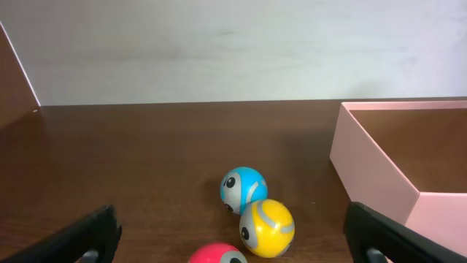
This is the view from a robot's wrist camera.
> What's the vertical misalignment between the gripper heading and the red ball at x=216, y=252, seen in the wrist cam? In centimetres, please.
11.0 centimeters down
> What's the vertical misalignment between the gripper heading and the yellow ball at x=266, y=220, seen in the wrist cam? In centimetres, please.
10.8 centimeters down
> Is the yellow ball at x=266, y=220 sitting left or right of the fingertips?
right
> If we only count the gripper's forward direction, how far is the yellow ball at x=266, y=220 from the fingertips? In centimetres, please.
approximately 10.0 centimeters
> Is the red ball at x=216, y=252 still farther away than 4 centimeters along the line the tool tip is pointing?
yes
> Horizontal alignment with the blue ball at x=244, y=187 requires moving which way, left or right?
right
> For the next grasp on the red ball at x=216, y=252, shift left or shift right?
left
> I need the approach-axis distance from the fingertips to the blue ball at x=244, y=187. In centimetres, please.
approximately 14.9 centimeters
